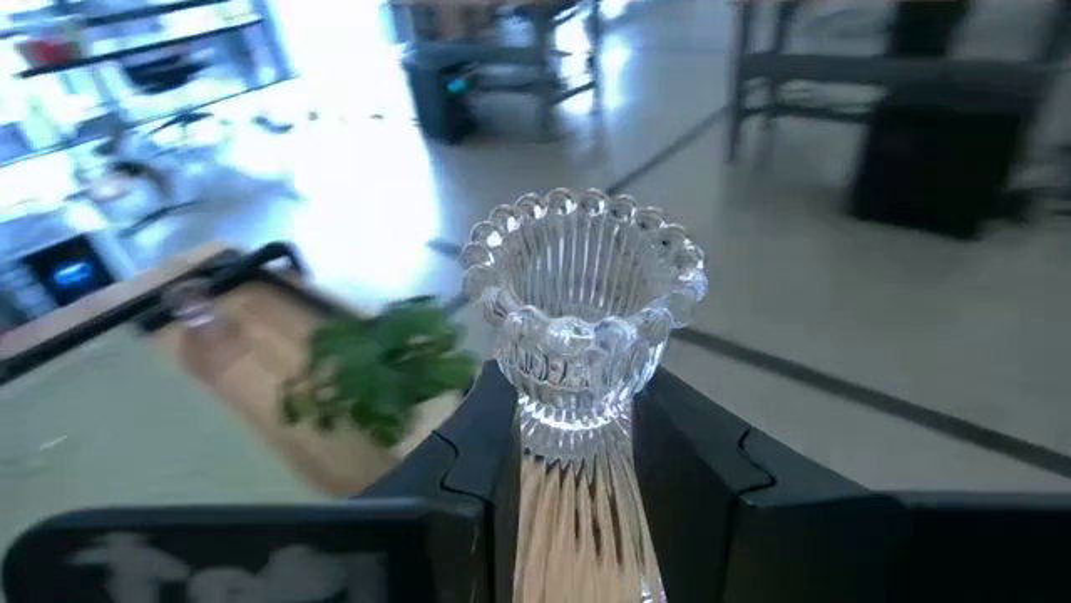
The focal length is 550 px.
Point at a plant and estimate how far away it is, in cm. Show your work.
Location: (385, 362)
Opposite edges: (313, 421), (446, 314)
Apparent span = sqrt((446 - 313)**2 + (421 - 314)**2) = 171 px
Actual span ~ 13.8 cm
Distance = focal length * actual span / apparent span = 550 * 13.8 / 171 = 44.4 cm
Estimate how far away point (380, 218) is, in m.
2.784
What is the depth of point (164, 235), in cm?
291.8
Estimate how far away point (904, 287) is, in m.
1.911
